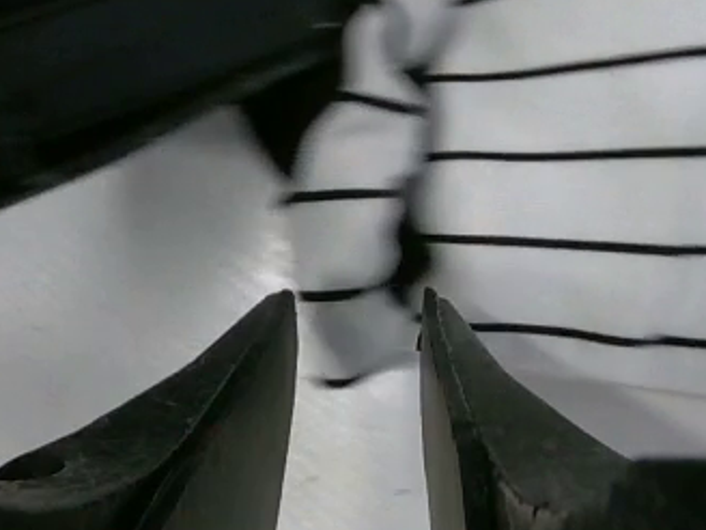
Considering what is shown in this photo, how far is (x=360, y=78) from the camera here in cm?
16.6

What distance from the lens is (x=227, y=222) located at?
7.64 inches

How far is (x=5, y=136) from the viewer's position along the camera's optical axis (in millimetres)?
112

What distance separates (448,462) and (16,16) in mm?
89

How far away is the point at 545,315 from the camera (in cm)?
17.2

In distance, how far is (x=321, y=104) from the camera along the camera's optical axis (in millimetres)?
167

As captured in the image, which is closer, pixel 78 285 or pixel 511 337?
pixel 511 337

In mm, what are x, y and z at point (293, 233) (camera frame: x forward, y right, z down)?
(179, -12, -7)

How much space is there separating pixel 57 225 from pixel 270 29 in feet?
0.290

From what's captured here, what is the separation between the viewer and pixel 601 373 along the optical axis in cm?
17.0

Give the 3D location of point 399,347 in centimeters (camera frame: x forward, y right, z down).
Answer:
(18.1, 1.0, 1.7)

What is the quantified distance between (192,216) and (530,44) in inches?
3.35

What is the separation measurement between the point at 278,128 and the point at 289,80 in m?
0.011

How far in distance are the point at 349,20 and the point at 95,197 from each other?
3.19 inches

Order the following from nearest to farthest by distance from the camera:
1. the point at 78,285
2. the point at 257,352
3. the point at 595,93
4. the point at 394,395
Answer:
the point at 257,352, the point at 595,93, the point at 394,395, the point at 78,285

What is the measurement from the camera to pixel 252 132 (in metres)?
0.176

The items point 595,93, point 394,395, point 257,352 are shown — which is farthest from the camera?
point 394,395

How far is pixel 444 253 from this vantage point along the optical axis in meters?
0.178

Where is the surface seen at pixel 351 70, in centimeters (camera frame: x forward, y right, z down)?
(16.5, 0.0, -3.8)

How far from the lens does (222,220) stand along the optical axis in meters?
0.194

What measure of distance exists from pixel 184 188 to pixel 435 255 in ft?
0.202

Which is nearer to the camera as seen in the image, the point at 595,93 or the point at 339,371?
the point at 595,93
